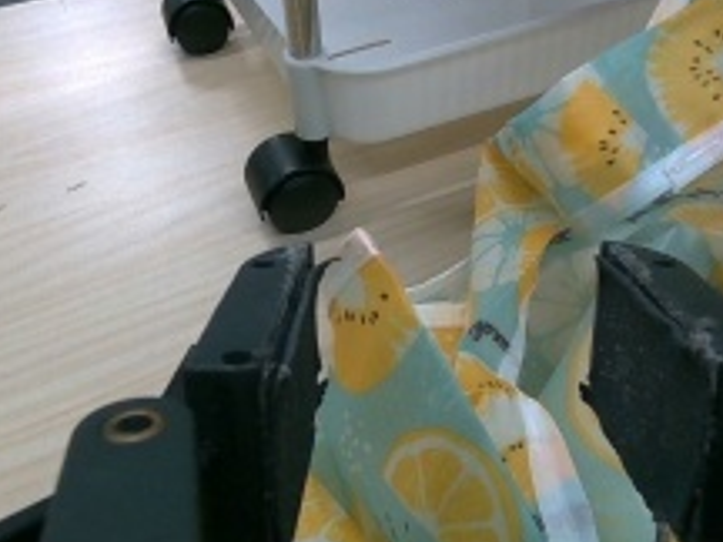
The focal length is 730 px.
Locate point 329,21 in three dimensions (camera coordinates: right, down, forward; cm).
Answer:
(-1.5, -12.3, 35.4)

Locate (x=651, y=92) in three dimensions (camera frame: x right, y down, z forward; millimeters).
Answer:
(90, -56, 220)

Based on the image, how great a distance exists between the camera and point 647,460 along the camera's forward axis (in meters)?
0.09

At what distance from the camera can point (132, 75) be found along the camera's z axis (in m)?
0.40

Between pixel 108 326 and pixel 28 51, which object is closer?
pixel 108 326

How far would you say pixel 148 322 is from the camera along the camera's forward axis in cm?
27.8

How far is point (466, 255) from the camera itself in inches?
11.64

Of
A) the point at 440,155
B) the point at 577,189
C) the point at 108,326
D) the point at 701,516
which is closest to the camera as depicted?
the point at 701,516

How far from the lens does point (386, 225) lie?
1.015ft

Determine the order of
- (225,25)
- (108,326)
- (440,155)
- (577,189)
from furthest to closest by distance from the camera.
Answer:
(225,25), (440,155), (108,326), (577,189)

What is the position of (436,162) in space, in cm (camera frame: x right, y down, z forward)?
(3.6, -5.1, 33.7)

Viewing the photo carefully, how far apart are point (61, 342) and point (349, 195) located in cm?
13.1

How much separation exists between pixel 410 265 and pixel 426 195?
0.144 ft

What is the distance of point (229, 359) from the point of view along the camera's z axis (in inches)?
3.04

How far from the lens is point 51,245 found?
0.31 meters

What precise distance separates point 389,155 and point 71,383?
169 millimetres

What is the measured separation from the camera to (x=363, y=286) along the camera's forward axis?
0.14 m

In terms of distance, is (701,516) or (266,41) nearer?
(701,516)

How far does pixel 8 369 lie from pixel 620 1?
0.888ft

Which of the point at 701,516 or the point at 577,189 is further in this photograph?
the point at 577,189

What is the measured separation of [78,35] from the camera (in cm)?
43.2

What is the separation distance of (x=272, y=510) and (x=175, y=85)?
1.145 ft

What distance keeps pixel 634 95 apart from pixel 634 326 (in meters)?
0.15
